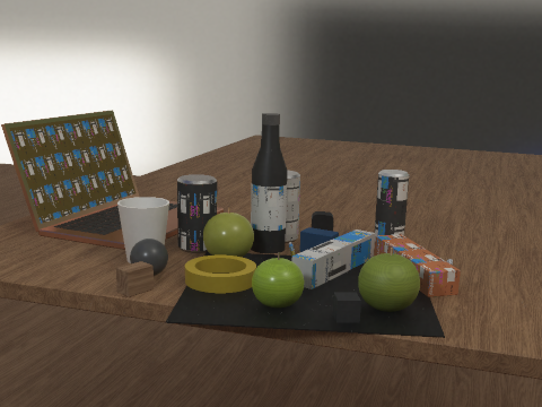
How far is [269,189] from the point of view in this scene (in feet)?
3.827

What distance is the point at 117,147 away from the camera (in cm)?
150.9

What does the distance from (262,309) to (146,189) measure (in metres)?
0.809

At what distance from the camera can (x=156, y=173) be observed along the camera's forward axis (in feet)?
6.143

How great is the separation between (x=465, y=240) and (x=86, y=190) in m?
0.735

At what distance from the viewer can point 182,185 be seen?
1156 mm

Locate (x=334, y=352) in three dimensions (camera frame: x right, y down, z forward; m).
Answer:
(0.252, 0.587, 2.761)

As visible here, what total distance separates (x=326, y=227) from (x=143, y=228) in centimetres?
36.0

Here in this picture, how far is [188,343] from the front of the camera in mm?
2813

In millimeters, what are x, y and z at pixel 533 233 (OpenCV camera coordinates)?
(513, 58, 1368)

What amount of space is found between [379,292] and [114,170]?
0.765 m

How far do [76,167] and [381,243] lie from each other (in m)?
0.617

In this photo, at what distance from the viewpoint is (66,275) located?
3.469 ft

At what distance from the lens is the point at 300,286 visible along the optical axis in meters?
0.926

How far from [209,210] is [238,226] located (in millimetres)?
79

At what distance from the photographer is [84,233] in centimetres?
124.1

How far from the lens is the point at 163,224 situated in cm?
111.1

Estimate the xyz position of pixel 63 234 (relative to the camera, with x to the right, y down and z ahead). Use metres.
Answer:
(-0.362, 0.055, 1.237)
